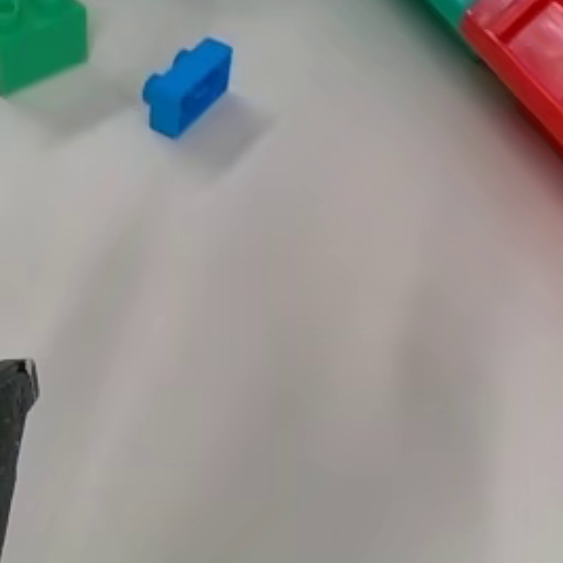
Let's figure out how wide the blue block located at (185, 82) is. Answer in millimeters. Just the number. 16
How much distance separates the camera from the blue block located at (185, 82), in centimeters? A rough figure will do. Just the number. 23
